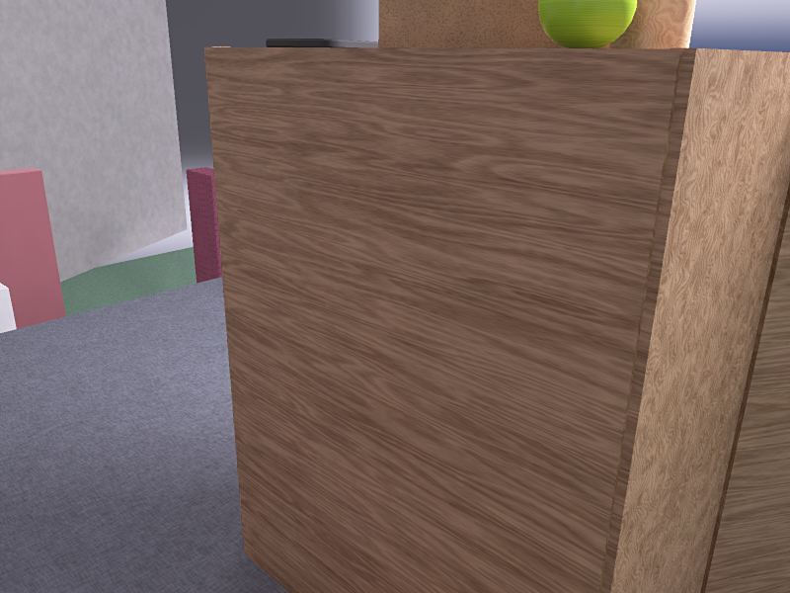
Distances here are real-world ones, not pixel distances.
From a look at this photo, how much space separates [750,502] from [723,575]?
0.092 m

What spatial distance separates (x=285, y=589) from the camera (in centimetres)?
84.3

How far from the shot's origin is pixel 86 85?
15.159ft

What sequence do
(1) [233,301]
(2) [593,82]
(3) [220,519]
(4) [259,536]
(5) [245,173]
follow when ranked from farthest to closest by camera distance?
(3) [220,519], (4) [259,536], (1) [233,301], (5) [245,173], (2) [593,82]

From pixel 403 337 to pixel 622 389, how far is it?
200 mm

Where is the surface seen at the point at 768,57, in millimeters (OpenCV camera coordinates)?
(252, -161, 447)

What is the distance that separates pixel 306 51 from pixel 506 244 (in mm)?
255

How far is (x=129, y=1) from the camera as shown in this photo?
16.247ft

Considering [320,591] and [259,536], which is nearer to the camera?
[320,591]

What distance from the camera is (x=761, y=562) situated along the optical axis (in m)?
0.709

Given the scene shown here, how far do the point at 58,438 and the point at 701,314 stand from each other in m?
1.091

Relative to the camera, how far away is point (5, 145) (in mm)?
4033

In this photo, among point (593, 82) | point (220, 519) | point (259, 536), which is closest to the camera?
point (593, 82)

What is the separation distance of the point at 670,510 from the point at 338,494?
0.330 metres

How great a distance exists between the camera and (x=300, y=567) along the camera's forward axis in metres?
0.802

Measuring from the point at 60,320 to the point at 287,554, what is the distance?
1144mm

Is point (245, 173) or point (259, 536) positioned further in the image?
point (259, 536)

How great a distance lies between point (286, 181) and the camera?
2.099 feet

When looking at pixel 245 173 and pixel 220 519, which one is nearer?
pixel 245 173

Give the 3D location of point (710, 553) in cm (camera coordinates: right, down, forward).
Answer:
(32.9, 26.8, 69.1)

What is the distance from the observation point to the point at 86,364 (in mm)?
1444

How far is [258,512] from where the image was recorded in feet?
2.777

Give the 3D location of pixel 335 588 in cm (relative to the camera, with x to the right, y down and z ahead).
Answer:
(-6.8, 33.3, 75.7)
